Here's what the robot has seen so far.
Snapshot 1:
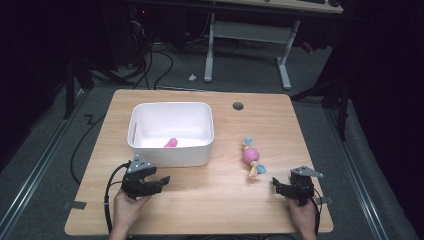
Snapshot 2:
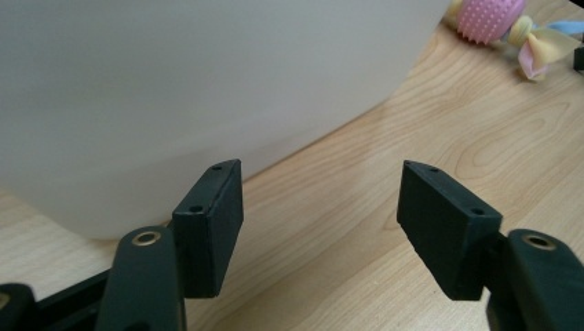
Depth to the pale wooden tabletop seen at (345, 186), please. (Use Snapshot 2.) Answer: ~7.7 inches
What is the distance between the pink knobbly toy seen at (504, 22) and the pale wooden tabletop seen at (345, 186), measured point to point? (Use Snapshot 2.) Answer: ~9.5 inches
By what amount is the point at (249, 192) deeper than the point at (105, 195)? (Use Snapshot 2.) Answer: ~2.5 inches
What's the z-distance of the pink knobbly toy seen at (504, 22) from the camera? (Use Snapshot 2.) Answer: ~11.1 inches
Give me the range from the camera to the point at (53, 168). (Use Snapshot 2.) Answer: ~3.8 inches
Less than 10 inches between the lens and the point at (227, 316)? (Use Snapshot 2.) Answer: yep
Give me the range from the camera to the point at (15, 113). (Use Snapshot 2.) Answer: ~2.4 inches
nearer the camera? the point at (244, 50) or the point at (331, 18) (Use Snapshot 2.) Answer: the point at (244, 50)
